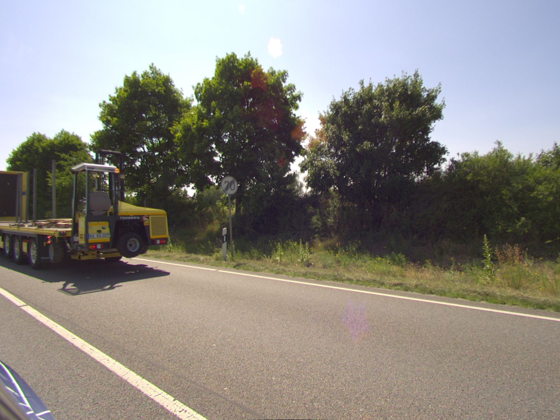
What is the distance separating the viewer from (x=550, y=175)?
9487mm

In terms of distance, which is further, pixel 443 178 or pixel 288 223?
pixel 288 223

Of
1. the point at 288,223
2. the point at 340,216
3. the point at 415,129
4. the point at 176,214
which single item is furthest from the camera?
the point at 288,223

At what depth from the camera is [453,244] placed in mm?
10378

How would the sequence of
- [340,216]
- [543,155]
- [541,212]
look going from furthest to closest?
[340,216], [543,155], [541,212]

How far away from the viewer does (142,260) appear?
8738 mm

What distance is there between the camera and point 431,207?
11.8 m

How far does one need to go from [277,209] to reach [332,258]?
19.8ft

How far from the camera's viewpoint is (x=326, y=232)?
13.9m

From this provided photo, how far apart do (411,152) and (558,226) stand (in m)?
5.34

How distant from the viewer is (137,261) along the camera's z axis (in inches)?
340

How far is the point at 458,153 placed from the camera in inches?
441

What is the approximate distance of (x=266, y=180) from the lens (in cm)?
1587

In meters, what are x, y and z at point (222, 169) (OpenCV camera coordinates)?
(-2.89, -1.97, 17.87)

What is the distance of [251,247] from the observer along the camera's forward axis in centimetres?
1434

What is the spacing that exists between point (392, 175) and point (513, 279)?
7.41 m

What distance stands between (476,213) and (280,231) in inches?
312

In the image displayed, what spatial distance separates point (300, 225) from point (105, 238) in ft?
28.6

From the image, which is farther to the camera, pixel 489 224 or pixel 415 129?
pixel 415 129

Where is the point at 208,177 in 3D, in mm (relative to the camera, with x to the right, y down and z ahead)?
(-3796, -1677, 18755)

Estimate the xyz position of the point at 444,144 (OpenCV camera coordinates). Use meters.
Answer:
(5.97, -2.31, 12.47)

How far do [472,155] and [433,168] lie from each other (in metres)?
2.59
